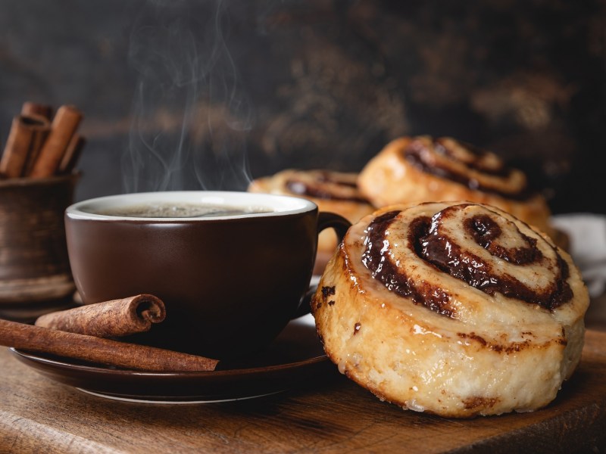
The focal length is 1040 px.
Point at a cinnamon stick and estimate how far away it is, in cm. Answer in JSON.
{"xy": [108, 316], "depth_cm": 38.8}
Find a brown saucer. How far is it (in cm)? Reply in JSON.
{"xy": [201, 387], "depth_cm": 36.4}
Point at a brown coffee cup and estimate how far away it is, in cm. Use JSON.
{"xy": [199, 262], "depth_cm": 38.9}
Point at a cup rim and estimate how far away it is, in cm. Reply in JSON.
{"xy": [190, 197], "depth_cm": 46.4}
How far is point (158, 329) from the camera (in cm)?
39.6
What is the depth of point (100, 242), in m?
0.397
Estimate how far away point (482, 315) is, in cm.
36.7
